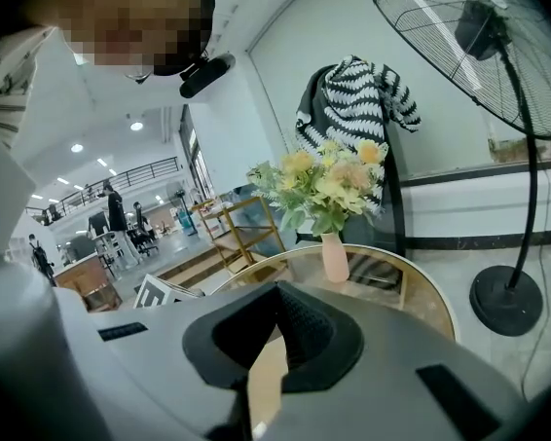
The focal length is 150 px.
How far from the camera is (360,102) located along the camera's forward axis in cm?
38.0

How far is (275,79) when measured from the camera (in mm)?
1212

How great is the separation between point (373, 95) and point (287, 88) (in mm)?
1279

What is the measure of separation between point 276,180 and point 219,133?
2500mm

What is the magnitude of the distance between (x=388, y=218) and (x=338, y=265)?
17.09 inches

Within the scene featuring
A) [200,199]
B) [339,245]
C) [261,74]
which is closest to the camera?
[339,245]

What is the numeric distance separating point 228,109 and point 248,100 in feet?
1.685

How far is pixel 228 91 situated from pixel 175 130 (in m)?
5.207

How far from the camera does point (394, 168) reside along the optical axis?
44.0cm

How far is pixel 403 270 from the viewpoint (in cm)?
27.6

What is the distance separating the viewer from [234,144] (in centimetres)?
192.7

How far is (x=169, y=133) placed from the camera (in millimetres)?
4681

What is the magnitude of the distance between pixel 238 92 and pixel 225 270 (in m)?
2.127

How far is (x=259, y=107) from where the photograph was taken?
1366mm

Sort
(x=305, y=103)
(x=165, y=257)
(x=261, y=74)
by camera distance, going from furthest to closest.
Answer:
(x=165, y=257) > (x=261, y=74) > (x=305, y=103)

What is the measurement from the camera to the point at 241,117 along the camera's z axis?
1565 mm

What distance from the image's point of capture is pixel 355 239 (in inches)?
30.11

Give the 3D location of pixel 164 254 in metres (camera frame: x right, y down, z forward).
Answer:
(-1.878, 0.602, 2.135)

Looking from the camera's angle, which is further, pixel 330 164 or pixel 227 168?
pixel 227 168

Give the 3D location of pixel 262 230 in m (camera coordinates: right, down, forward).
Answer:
(-0.090, 0.067, 1.004)

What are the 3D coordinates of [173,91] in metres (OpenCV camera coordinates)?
(-1.655, -2.046, 1.571)

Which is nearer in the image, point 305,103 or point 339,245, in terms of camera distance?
point 339,245

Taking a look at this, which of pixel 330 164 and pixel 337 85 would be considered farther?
pixel 337 85
